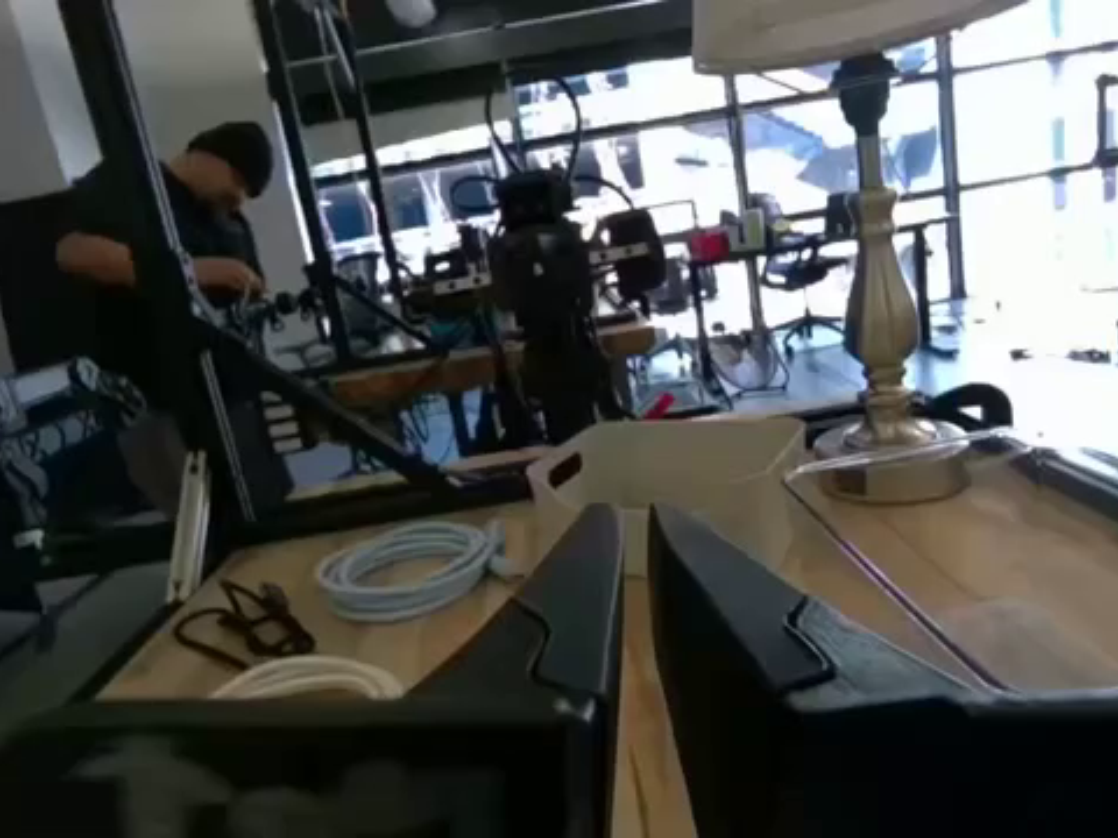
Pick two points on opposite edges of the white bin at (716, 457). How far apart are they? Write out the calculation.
Physical size ~ 19.4 cm
Opposite edges: (535, 501), (788, 496)
Size in pixels = sqrt((788 - 535)**2 + (501 - 496)**2) = 253 px
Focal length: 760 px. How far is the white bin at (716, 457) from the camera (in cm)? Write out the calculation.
Distance = focal length * physical size / size in pixels = 760 * 19.4 / 253 = 58.3 cm
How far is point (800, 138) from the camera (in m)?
4.36
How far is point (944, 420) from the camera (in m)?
0.74
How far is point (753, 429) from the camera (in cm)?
61.1
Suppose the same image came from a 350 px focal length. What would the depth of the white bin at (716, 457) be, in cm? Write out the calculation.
Distance = focal length * physical size / size in pixels = 350 * 19.4 / 253 = 26.8 cm
